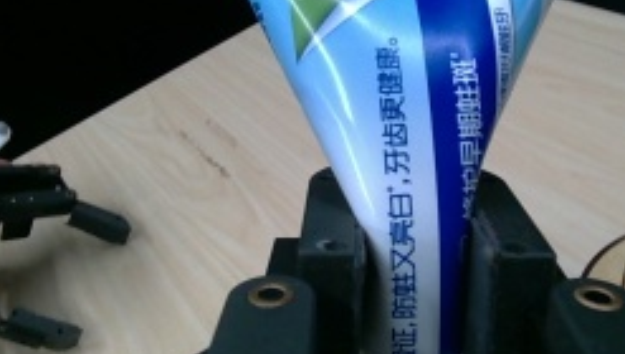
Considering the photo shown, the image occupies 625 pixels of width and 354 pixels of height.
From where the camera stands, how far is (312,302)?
68 millimetres

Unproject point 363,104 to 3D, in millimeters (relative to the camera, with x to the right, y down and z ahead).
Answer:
(7, -10, 77)

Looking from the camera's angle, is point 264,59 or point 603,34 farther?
point 264,59

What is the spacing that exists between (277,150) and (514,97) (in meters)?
0.186

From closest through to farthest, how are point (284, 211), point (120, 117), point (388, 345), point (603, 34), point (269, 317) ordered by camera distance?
1. point (269, 317)
2. point (388, 345)
3. point (284, 211)
4. point (603, 34)
5. point (120, 117)

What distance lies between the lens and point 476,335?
8.0 centimetres

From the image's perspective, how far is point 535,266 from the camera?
0.235ft

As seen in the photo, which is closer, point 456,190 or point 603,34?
point 456,190

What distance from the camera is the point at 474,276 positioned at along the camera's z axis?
8.0 centimetres

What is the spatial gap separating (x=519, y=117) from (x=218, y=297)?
24.1 centimetres

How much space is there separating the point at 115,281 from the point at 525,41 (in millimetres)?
357

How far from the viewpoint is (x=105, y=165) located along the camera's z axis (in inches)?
19.12

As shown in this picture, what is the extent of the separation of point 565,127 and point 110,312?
32.7cm

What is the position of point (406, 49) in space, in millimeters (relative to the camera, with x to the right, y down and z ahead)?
(13, -18, 74)

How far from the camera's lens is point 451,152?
0.255 feet

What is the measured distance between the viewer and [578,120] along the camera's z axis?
37.0 cm

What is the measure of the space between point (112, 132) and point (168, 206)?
139 mm

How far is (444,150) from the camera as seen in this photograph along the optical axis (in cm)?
7.8

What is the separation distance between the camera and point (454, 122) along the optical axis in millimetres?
77

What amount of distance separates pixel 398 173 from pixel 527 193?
0.285m

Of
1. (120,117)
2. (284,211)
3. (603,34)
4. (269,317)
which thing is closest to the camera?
(269,317)

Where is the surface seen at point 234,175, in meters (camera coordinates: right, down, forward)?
(-0.059, -0.001, 0.428)

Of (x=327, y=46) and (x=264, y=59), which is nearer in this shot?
(x=327, y=46)
